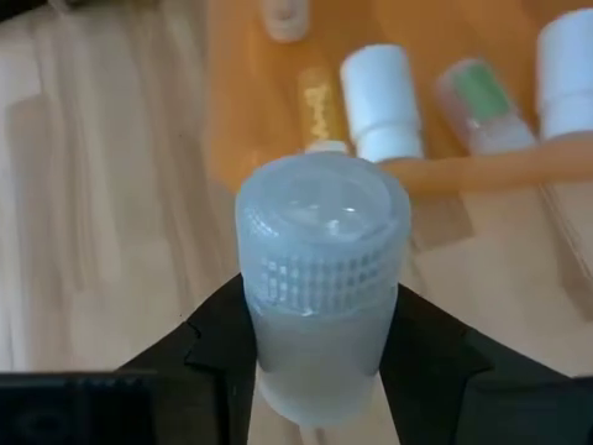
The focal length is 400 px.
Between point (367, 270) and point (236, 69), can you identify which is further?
point (236, 69)

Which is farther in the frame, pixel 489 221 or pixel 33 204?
pixel 33 204

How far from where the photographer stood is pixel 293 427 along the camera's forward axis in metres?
0.223

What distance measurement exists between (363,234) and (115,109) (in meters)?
0.285

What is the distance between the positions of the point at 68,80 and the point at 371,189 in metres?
0.323

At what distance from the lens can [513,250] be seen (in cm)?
22.9

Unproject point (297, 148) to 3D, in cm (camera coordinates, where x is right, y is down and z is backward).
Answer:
(0.0, -4.8, -26.3)

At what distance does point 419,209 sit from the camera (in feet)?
0.797

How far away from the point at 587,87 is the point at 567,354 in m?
0.139

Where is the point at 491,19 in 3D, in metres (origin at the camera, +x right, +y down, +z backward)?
(0.127, -0.133, -0.265)

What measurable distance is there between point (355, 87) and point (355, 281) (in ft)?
0.609

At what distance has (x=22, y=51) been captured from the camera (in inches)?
12.86

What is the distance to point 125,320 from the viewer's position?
0.254 m

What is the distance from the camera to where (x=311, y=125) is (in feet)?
0.847

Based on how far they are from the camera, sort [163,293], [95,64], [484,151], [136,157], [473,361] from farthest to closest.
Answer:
[95,64] > [136,157] > [163,293] > [484,151] > [473,361]

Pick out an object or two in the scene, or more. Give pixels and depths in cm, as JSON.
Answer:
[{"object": "bottle", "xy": [323, 267], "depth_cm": 6.8}]

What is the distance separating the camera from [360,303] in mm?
74

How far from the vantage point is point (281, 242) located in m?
0.069
